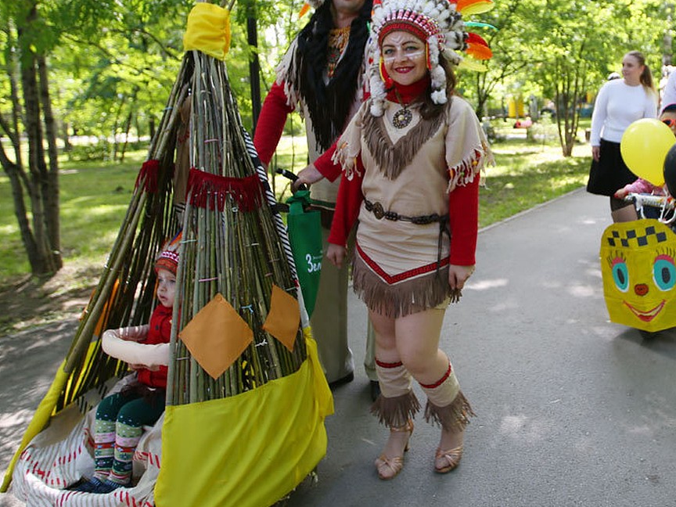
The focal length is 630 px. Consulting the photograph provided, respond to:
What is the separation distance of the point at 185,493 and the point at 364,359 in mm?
1947

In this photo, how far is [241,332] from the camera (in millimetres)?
2274

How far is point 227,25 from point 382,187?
89cm

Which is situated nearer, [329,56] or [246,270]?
[246,270]

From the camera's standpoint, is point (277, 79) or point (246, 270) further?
point (277, 79)

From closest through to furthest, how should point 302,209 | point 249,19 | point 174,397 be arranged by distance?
point 174,397 → point 302,209 → point 249,19

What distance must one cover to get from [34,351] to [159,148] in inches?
94.8

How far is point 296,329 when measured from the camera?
2.47 meters

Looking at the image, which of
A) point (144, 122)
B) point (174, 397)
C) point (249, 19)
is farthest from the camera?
point (144, 122)

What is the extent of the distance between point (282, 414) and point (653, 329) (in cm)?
262

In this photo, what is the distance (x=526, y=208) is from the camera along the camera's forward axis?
871cm

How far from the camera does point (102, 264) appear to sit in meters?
6.81

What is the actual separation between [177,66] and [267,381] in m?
4.84

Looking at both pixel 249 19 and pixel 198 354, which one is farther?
pixel 249 19

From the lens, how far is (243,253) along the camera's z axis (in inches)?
93.5

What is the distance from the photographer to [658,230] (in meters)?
3.64

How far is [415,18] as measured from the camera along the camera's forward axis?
229 cm

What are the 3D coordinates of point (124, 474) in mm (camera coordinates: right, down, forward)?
(-787, 813, 2355)

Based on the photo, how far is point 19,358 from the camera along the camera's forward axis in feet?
13.8

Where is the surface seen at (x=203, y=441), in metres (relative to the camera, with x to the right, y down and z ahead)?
(-0.45, 0.63, 2.15)

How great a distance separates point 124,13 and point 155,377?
3922 mm

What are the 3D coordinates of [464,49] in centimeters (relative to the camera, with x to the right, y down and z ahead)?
(51, -82, 249)

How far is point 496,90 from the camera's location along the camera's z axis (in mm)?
15775
